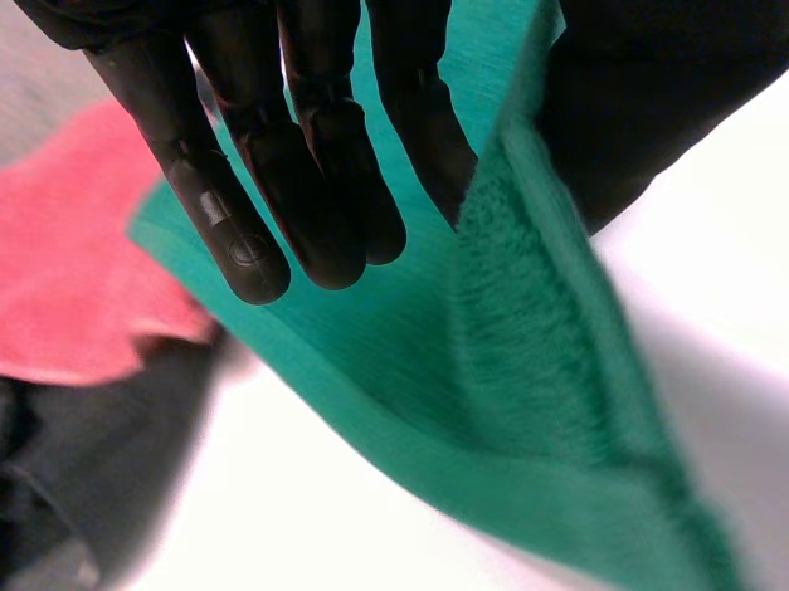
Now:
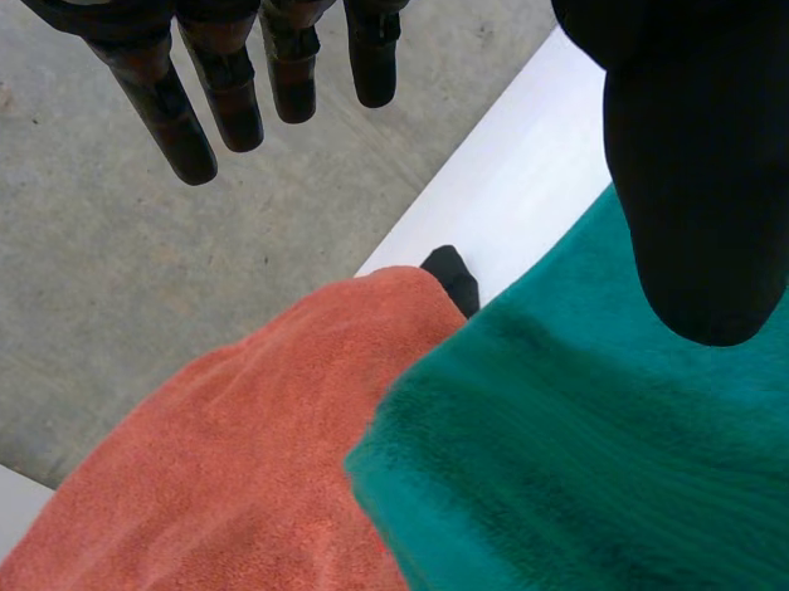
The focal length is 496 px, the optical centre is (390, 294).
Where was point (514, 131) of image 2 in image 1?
out of view
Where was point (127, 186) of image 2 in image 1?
out of view
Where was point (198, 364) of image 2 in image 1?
out of view
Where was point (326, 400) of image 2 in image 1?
[113, 192]
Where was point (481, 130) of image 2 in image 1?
out of view
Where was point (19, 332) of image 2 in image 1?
out of view
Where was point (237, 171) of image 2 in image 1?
out of view
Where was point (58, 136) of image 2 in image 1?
out of view
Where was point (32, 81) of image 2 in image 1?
out of view
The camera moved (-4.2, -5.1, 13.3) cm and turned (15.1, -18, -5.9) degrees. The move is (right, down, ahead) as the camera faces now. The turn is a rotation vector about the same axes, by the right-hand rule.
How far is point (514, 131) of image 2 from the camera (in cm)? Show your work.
In image 1: out of view, so can't triangulate
Estimated depth ≈ 53.5 cm
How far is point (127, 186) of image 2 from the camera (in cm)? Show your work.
In image 1: out of view, so can't triangulate
Estimated depth ≈ 54.9 cm
